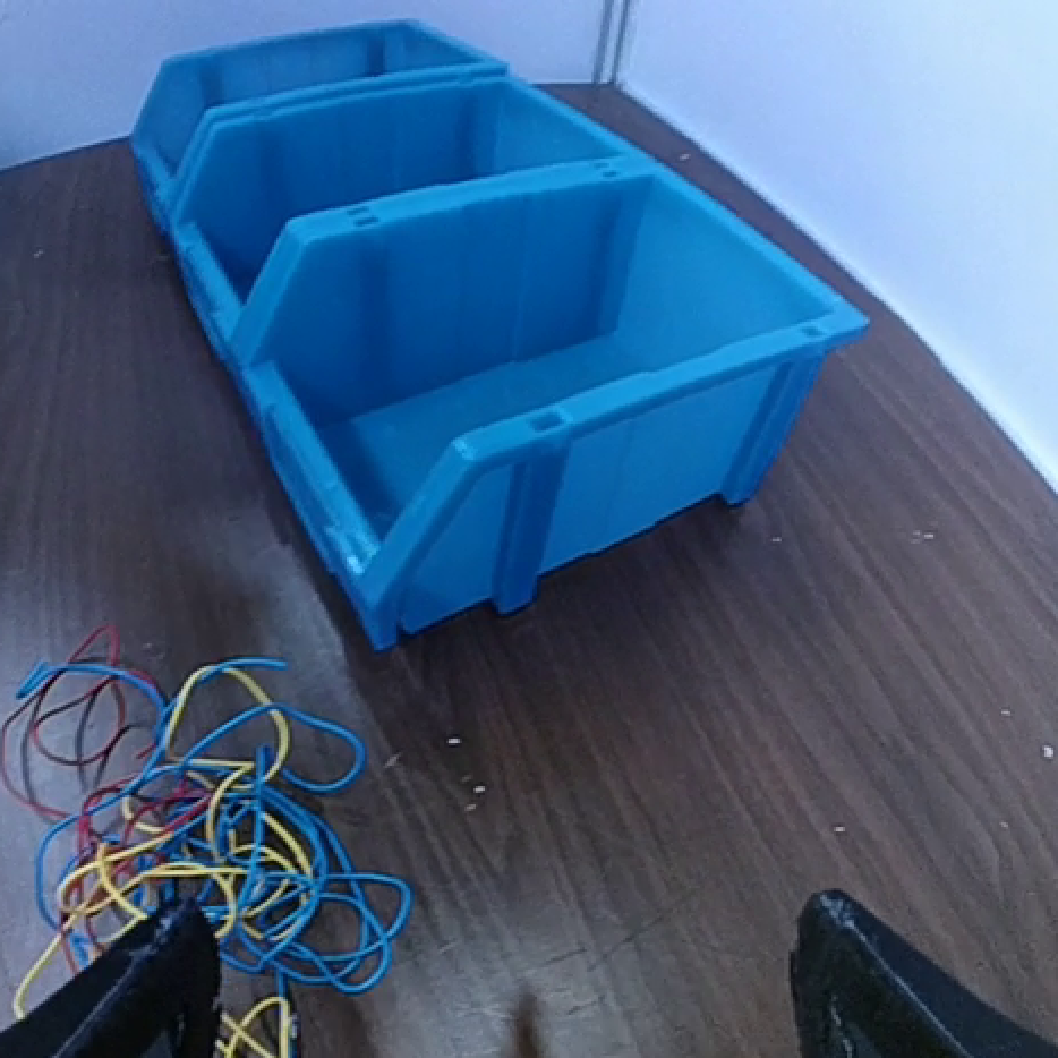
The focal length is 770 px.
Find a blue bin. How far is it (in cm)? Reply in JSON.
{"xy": [499, 372], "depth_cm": 42.2}
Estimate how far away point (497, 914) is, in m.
0.25
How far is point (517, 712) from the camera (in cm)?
30.1
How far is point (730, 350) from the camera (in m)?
0.28
